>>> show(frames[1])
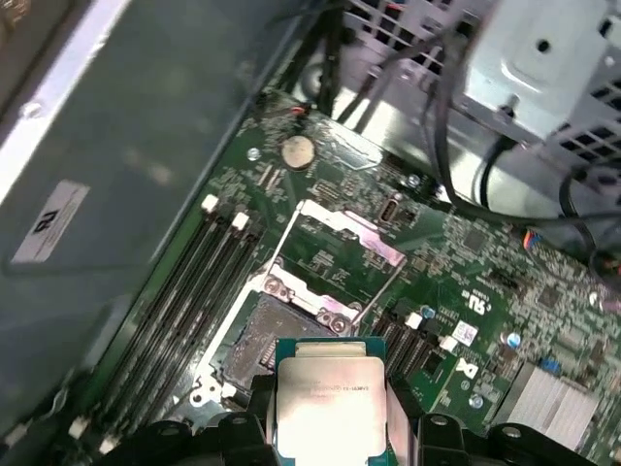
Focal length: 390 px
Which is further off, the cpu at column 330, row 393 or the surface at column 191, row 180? surface at column 191, row 180
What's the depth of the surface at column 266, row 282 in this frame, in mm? 229
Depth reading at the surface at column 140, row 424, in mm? 229
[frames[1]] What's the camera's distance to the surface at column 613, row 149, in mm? 225
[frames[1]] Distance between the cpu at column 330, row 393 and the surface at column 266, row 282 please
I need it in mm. 92
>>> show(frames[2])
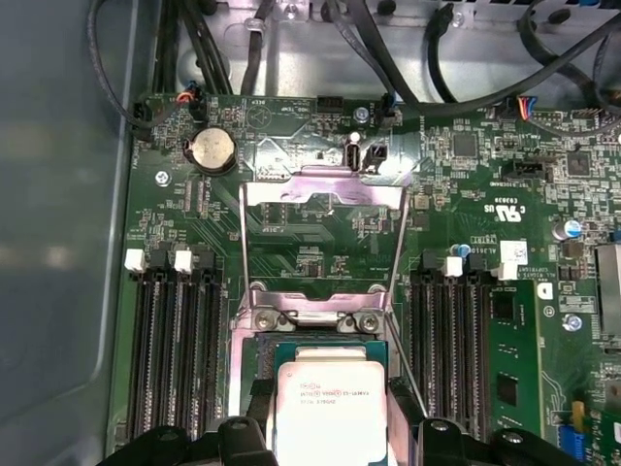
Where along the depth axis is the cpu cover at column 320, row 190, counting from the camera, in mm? 139
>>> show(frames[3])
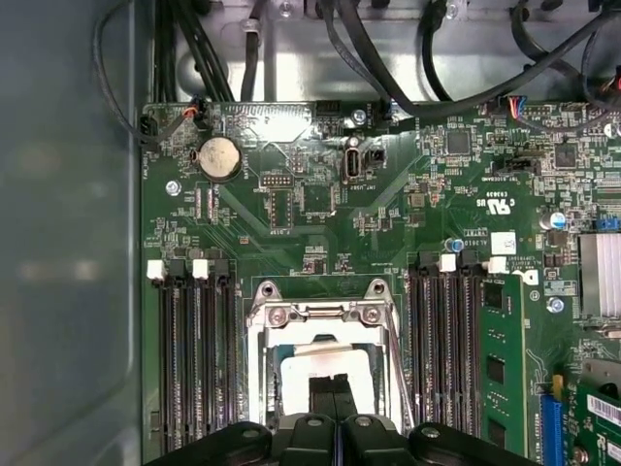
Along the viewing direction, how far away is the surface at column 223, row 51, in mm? 215
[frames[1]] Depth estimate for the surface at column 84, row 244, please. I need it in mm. 153
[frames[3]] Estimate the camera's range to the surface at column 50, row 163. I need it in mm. 126
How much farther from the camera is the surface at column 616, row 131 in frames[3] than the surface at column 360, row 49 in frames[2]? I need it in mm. 61
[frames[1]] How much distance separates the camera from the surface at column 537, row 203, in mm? 254
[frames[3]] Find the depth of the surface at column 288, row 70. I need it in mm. 213
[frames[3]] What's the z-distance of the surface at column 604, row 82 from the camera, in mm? 219
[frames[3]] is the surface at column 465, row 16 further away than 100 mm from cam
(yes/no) yes
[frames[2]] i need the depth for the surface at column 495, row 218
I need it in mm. 186
